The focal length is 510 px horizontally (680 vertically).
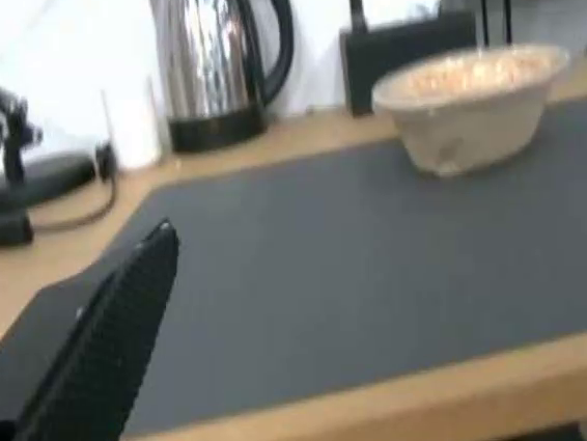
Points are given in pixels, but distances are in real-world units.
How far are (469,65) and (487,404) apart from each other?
39.5cm

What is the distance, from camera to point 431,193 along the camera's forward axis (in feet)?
1.399

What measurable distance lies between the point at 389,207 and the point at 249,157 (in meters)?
0.290

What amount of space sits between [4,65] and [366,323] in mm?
796

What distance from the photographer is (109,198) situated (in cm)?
60.3

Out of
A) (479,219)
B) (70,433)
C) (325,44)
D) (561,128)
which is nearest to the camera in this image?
(70,433)

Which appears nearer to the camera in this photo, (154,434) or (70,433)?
(70,433)

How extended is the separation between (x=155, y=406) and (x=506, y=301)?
186 millimetres

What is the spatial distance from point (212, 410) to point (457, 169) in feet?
0.981

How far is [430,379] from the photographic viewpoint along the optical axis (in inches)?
9.01

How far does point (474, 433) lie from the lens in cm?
21.9

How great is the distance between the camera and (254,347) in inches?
11.20

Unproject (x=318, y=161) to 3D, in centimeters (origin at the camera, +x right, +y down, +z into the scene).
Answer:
(3.3, -5.2, 58.6)

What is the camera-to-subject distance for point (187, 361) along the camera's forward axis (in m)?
0.285

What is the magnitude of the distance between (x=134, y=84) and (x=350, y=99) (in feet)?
1.002

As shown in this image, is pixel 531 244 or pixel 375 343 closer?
pixel 375 343

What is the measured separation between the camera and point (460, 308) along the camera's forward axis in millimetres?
273

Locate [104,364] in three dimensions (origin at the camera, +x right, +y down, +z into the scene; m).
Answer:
(-0.032, 0.018, 0.092)

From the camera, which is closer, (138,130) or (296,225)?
(296,225)

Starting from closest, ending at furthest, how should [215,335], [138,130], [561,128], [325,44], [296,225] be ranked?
[215,335] < [296,225] < [561,128] < [138,130] < [325,44]

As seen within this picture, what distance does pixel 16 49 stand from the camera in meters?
0.846

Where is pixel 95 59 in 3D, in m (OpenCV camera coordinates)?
(-0.319, -0.199, 0.851)

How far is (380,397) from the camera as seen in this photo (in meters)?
0.227
